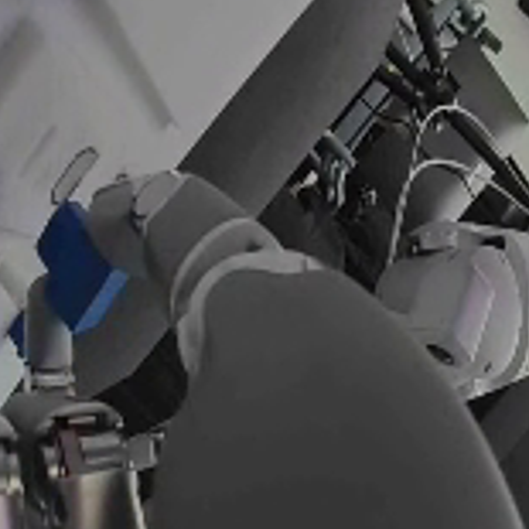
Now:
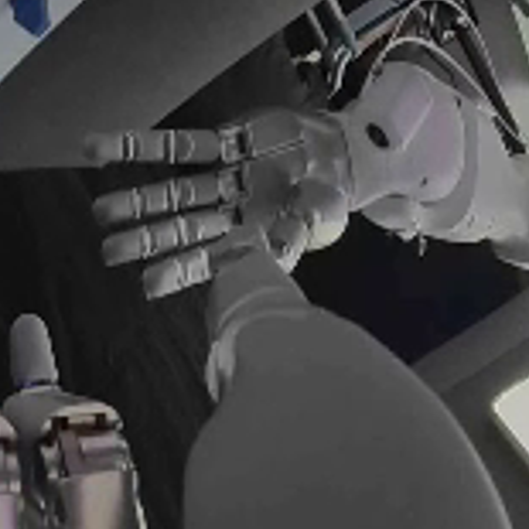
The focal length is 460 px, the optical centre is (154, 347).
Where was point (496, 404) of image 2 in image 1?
out of view
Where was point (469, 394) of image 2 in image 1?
out of view
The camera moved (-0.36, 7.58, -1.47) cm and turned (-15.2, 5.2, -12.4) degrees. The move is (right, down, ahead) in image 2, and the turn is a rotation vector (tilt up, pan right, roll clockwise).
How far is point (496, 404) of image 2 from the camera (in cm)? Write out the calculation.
Match in image 1: out of view, so can't triangulate
Depth by eye ≈ 209.0 cm
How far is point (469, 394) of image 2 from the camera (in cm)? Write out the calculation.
Match in image 1: out of view, so can't triangulate
Depth by eye ≈ 235.0 cm
